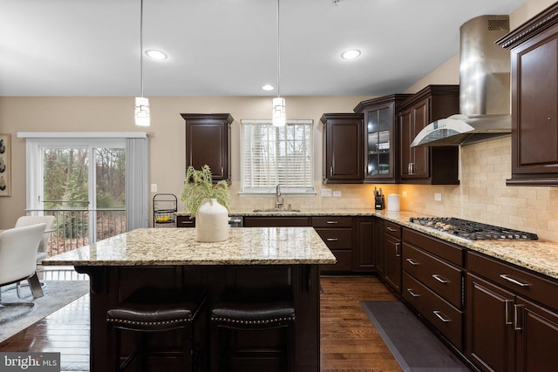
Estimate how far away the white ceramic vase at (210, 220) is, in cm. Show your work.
Opposite edges: (212, 198), (212, 242)
True size ≈ 30.3 cm
Apparent size = 242 − 198 = 44 px
Focal length ≈ 260 px
Depth = focal length × true size / apparent size = 260 × 30.3 / 44 = 179.0 cm
